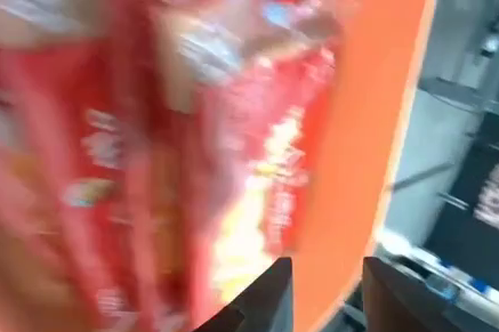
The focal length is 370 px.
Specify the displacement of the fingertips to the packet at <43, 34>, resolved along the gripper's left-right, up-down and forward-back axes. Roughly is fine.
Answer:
8cm to the left, 6cm up, 1cm forward
